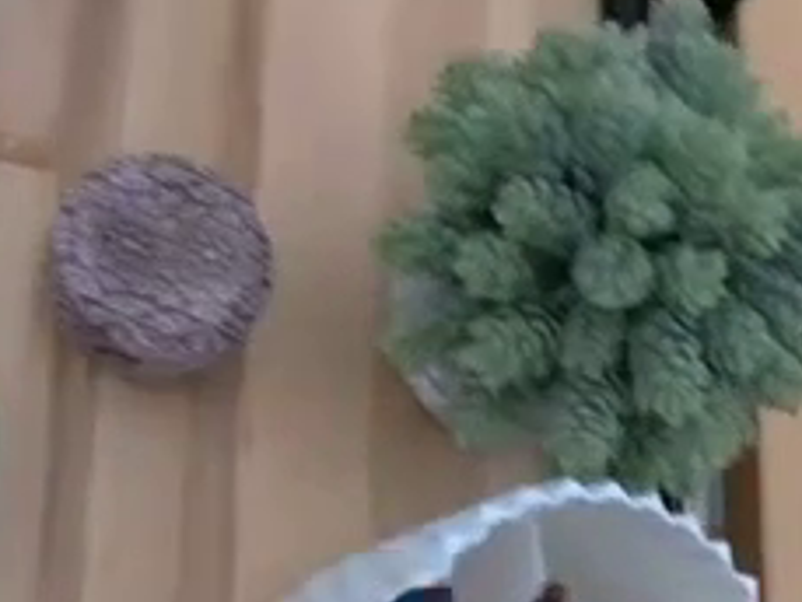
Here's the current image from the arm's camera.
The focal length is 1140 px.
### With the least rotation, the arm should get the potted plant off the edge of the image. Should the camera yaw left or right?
Left

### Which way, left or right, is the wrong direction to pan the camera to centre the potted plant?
Left

